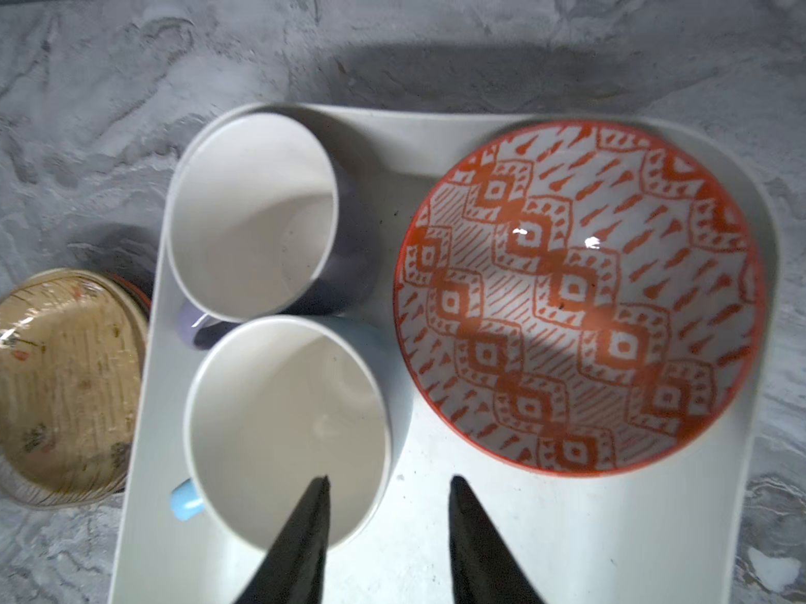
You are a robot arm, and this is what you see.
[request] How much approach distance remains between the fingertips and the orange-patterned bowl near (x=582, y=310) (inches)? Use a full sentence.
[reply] Ignoring sideways offset, the orange-patterned bowl near (x=582, y=310) is ahead of the fingertips along the approach axis by 3.1 in.
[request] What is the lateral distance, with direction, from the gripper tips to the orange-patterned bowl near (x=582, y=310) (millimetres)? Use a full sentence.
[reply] To be in line with the orange-patterned bowl near (x=582, y=310), the fingertips should slide 92 mm to the right.
